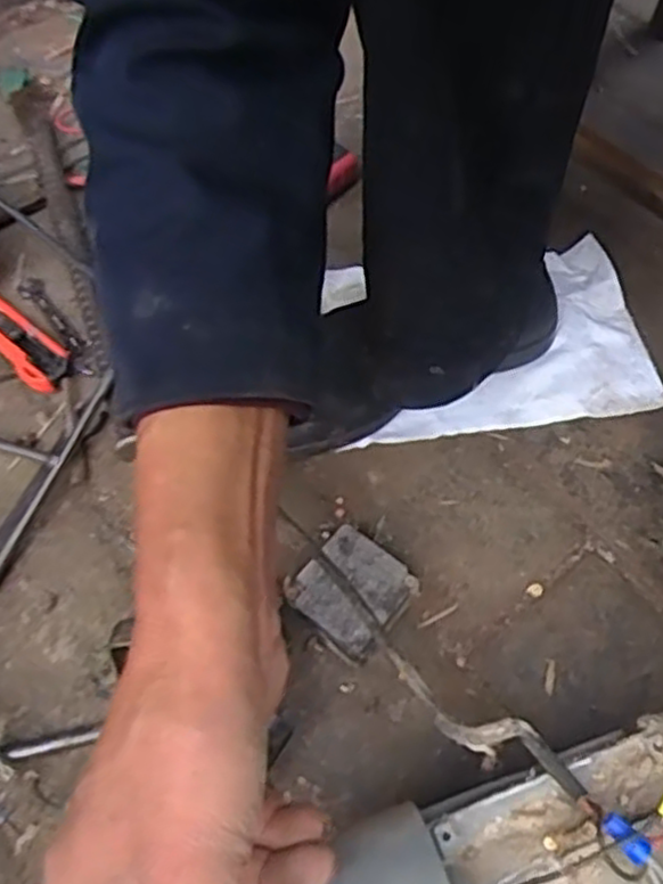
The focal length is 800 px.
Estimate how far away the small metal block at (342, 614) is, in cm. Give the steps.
Edge pixels: (307, 561), (389, 627)
Real size: about 6.6 cm
Apparent size = sqrt((389 - 307)^2 + (627 - 561)^2) = 105 px
Depth = focal length * real size / apparent size = 800 * 6.6 / 105 = 50.3 cm
